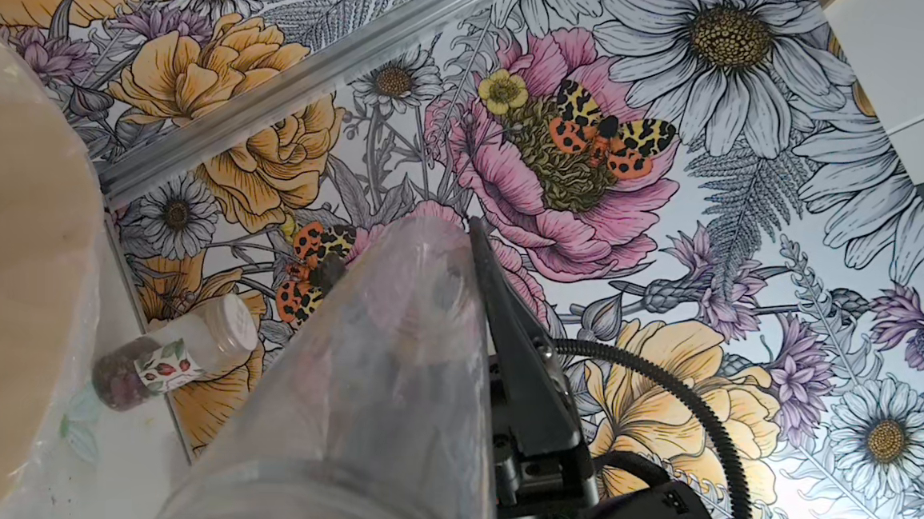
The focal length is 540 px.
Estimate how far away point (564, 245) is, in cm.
70.6
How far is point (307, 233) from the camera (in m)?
0.76
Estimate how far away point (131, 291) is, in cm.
72.6
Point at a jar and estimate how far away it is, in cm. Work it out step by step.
Location: (191, 347)
Endpoints: (93, 385), (254, 321)
Span in pixels = √((254 − 93)² + (385 − 321)²) = 173 px
Real span ≈ 18.0 cm
Depth = focal length × real span / span in pixels = 540 × 18.0 / 173 = 56.2 cm
